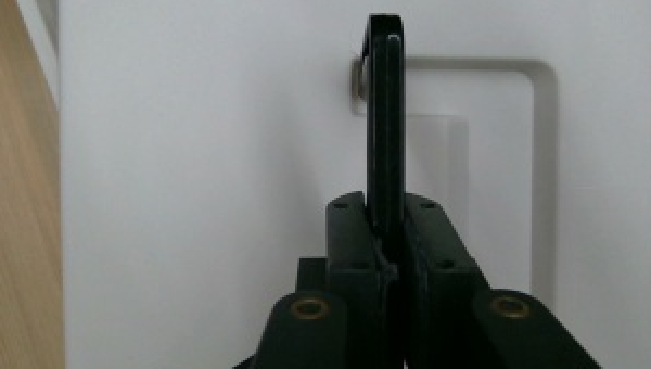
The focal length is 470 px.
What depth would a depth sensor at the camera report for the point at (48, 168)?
Roughly 31.0 cm.
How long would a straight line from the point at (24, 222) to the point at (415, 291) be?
Roughly 30.4 cm.
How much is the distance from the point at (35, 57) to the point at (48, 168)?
Roughly 7.8 cm.
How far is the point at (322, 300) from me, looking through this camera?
Roughly 7.2 cm.
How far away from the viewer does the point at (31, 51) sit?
Roughly 32.5 cm.
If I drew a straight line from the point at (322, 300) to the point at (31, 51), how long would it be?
Roughly 33.8 cm.
